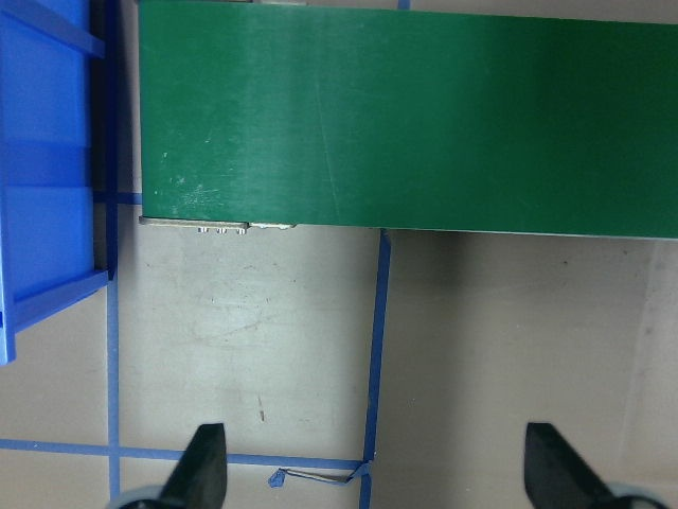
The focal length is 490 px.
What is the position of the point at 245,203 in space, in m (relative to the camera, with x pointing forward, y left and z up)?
(0.355, 0.070, 0.039)

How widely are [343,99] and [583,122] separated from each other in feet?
0.561

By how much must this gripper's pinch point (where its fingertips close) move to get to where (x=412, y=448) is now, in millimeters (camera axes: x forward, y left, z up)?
(301, -54, -122)

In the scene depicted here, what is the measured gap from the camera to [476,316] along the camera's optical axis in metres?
0.441

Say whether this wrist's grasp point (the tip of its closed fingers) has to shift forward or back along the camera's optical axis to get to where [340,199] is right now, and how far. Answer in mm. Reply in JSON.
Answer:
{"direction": "forward", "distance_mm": 194}

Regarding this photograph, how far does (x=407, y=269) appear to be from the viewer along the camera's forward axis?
435 millimetres

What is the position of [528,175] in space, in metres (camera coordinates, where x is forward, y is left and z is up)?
(0.354, -0.134, 0.058)

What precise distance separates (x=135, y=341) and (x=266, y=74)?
26.5 centimetres

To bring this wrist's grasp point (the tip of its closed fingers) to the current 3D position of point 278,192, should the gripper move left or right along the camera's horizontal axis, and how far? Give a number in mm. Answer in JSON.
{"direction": "left", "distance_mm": 58}

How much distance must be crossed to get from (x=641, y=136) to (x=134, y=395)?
18.47 inches

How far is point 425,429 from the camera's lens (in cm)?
45.8

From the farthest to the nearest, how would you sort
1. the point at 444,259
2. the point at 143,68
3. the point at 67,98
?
the point at 444,259 > the point at 67,98 > the point at 143,68

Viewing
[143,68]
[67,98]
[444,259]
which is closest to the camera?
[143,68]

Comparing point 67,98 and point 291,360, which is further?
point 291,360

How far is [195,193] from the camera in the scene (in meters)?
0.354

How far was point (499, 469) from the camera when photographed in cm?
46.4

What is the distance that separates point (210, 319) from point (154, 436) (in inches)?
4.98

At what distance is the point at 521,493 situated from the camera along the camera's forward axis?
0.469 metres

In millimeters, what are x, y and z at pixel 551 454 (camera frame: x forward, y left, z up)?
(127, -54, -51)

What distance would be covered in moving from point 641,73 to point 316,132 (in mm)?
231

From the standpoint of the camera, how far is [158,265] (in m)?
0.433

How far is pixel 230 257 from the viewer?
43.2 cm

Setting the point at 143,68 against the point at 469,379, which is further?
the point at 469,379

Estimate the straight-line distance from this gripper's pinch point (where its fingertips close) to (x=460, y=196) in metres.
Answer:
0.231

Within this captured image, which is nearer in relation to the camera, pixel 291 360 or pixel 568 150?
pixel 568 150

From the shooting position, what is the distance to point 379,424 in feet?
1.501

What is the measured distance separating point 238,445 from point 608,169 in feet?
1.280
